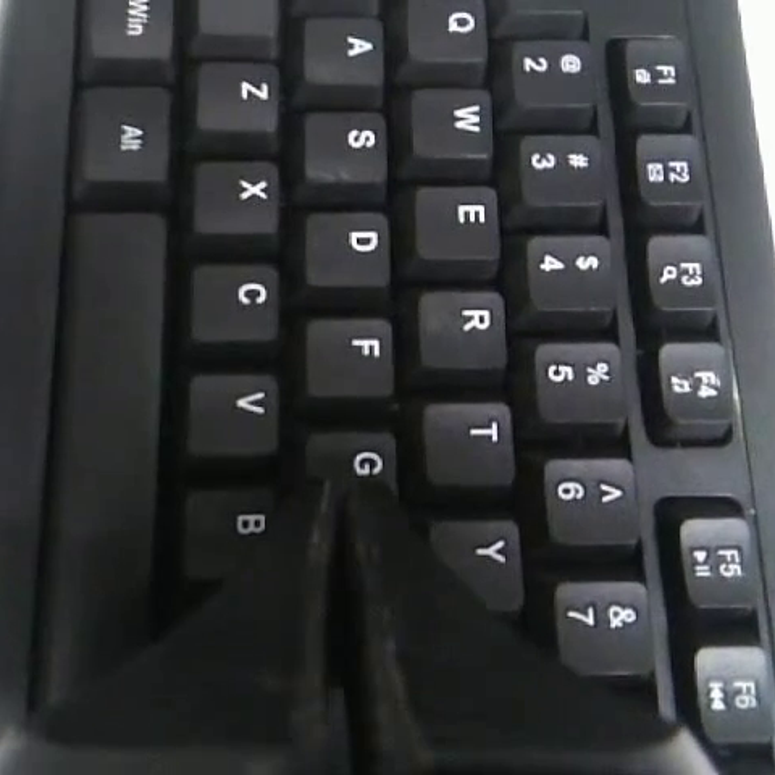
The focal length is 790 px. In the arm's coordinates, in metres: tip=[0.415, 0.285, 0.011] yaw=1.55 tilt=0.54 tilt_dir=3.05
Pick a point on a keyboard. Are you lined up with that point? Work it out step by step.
Keyboard: at (430, 249)
Spot straight below the gripper: (338, 575)
Error right in the image: about 0.015 m
Error up in the image: about 0.054 m
Image right, in the arm's axes = (cos(yaw), sin(yaw)) = (cos(1.55), sin(1.55)) = (0.021, 1.000)
Image up, in the arm's axes = (-sin(yaw), cos(yaw)) = (-1.000, 0.021)
Move = error right * image right + error up * image up = 0.015 * (0.021, 1.000) + 0.054 * (-1.000, 0.021) = (-0.054, 0.016) m
Target = tip + move = (0.415, 0.285) + (-0.054, 0.016) = (0.361, 0.301) m
Distance to move = sqrt((-0.054)^2 + 0.016^2) = 0.056 m
Lined up (within 0.02 m)? 0.056 >= 0.02, so no
